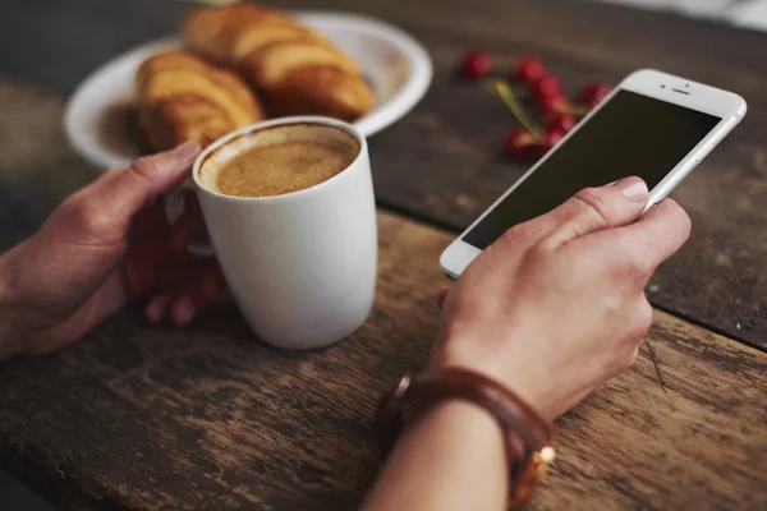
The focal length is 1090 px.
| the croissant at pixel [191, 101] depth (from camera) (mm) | 593 |
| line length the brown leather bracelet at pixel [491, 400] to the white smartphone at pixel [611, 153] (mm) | 158 |
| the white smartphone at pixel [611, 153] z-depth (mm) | 492 |
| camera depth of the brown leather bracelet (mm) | 386 |
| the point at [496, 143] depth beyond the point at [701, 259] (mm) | 108 |
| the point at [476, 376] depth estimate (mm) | 389 |
